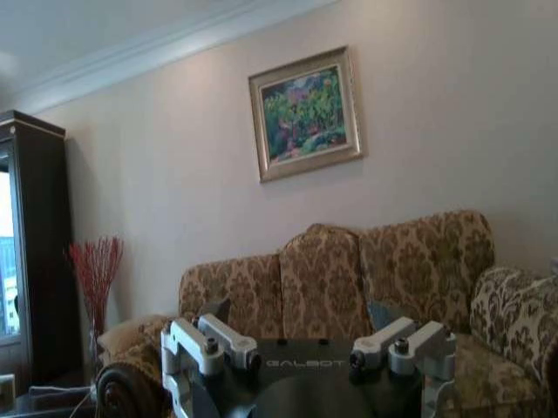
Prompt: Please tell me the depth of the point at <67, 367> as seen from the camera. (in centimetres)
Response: about 233.5 cm

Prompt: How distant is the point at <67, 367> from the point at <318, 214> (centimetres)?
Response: about 228.8 cm

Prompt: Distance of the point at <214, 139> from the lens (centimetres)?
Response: about 233.1 cm

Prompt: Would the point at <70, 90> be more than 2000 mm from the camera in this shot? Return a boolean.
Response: true

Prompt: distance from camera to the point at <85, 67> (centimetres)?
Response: about 259.6 cm

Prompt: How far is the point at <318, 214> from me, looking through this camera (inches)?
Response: about 84.0 in

